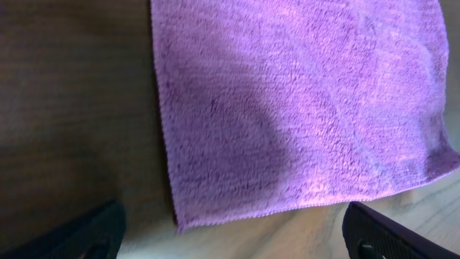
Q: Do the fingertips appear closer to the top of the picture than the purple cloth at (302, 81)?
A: no
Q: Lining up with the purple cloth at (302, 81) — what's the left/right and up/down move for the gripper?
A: 4.5 cm right, then 3.5 cm up
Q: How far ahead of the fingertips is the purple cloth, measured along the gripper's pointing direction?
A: 7.3 cm
